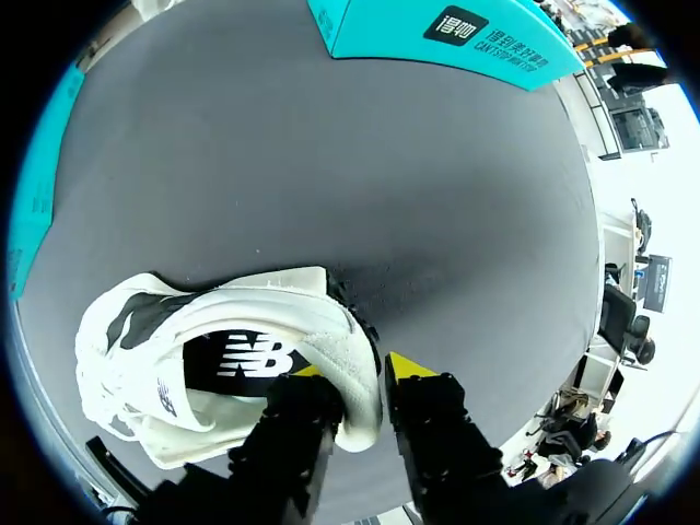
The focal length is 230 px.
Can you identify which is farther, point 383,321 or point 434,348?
point 434,348

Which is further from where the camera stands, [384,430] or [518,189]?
[518,189]

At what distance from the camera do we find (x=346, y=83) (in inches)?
6.30

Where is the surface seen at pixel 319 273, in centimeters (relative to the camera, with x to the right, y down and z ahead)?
(-3.4, 0.3, 16.5)

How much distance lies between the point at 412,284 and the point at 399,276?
0.051 feet

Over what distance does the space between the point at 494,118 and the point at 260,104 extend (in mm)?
268

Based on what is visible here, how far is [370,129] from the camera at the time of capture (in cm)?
17.2

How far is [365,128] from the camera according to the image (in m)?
0.171

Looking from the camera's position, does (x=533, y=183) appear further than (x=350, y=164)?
Yes

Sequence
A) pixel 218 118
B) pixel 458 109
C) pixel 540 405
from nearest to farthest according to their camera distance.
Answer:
pixel 218 118 → pixel 458 109 → pixel 540 405

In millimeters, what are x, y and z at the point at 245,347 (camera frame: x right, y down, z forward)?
(-74, 47, 120)

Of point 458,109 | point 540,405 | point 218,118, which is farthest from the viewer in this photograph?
point 540,405

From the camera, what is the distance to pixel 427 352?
213 mm

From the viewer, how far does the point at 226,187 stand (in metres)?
0.145

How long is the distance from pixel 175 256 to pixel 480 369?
341mm

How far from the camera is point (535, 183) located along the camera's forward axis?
0.801 ft

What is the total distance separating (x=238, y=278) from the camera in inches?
6.05

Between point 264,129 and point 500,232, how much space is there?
0.841 feet

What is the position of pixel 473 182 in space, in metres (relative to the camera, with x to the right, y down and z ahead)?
(0.110, -0.090, 0.208)

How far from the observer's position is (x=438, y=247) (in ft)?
0.665

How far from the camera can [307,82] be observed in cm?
15.0

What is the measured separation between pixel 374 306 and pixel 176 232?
17.9 cm

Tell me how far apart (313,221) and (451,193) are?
13.1 centimetres
